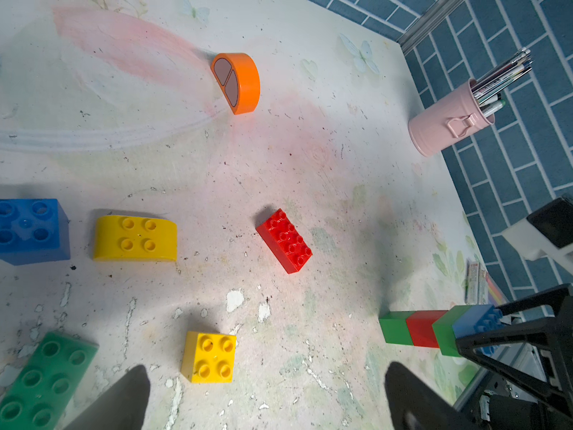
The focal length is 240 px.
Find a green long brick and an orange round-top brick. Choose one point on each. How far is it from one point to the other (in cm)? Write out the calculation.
Green long brick: pixel (43, 380), depth ≈ 14.6 cm
Orange round-top brick: pixel (241, 81), depth ≈ 27.3 cm
Gap across the image ≈ 26.5 cm
Depth gap = 27.3 − 14.6 = 12.7 cm
Straight-line distance = √(gap across the image² + depth gap²) = √(26.5² + 12.7²) = 29.4 cm
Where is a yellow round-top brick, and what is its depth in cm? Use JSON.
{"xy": [135, 238], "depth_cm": 19.5}
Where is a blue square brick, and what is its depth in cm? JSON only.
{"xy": [27, 231], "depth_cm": 14.9}
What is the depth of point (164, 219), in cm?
22.8
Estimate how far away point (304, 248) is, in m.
0.27
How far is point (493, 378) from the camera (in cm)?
42.5
